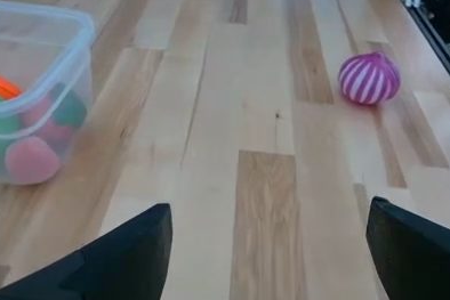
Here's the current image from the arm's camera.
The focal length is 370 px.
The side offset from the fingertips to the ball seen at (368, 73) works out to 112 millimetres right.
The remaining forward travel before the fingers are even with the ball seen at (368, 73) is 245 millimetres.
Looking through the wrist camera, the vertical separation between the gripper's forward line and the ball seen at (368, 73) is 9 millimetres up.
